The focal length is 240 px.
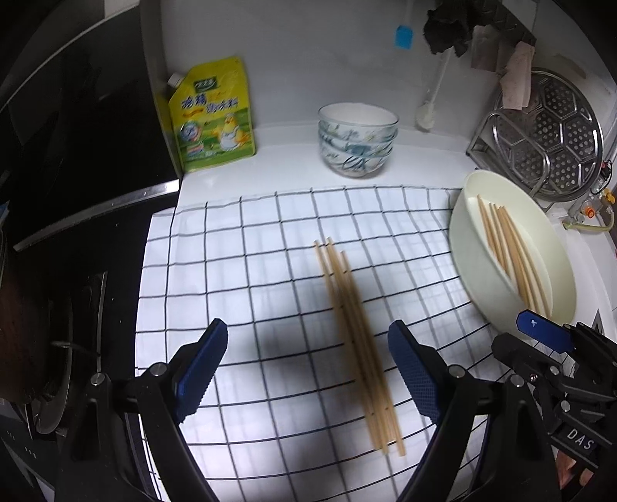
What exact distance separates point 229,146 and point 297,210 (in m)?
0.17

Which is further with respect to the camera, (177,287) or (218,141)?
(218,141)

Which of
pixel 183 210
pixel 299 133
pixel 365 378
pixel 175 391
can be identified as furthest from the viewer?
pixel 299 133

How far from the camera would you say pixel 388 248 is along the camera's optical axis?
0.946 ft

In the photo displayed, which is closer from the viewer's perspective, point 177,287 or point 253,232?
point 177,287

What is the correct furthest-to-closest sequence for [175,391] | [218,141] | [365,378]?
[218,141], [365,378], [175,391]

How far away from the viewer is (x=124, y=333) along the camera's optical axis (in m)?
0.20

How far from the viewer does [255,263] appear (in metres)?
0.26

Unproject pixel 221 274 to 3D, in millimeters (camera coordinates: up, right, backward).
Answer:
(-17, -96, -248)

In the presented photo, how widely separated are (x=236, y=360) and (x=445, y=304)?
24.8 cm

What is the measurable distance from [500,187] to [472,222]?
212mm

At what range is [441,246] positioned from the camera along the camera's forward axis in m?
0.30

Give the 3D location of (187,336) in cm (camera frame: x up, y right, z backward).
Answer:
(-7.8, -12.1, -20.6)

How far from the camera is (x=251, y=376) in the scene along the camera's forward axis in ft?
0.65

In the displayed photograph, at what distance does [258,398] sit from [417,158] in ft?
1.63

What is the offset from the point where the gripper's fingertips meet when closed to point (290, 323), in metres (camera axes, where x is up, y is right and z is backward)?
(-0.030, -0.018, -0.099)

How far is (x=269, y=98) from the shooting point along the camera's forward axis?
0.32 meters

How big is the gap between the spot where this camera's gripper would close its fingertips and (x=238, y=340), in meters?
0.12

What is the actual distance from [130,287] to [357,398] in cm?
28.6

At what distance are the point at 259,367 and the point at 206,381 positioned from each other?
5.20 inches

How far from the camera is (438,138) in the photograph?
44.3cm

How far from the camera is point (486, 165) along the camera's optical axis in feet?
1.44

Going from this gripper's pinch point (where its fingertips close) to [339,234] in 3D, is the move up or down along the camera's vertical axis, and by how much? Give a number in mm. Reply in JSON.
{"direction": "up", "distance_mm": 65}

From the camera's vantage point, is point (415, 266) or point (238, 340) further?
point (415, 266)

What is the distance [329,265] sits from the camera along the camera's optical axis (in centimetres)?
26.8

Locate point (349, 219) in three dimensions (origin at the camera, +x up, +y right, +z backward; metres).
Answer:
(0.051, 0.055, -0.303)

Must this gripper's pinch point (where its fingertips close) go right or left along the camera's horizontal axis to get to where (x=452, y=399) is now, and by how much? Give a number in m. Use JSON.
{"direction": "right", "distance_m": 0.047}
